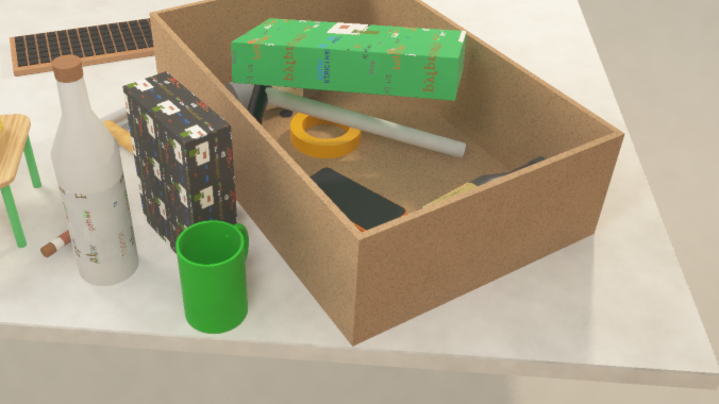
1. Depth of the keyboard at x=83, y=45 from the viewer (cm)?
Roughly 143 cm
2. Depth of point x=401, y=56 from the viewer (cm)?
Roughly 102 cm
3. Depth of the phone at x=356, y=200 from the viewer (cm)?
Roughly 113 cm
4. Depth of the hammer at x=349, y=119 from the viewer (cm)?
Roughly 119 cm
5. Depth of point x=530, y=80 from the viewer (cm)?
Roughly 111 cm
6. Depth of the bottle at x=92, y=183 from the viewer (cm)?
Roughly 89 cm
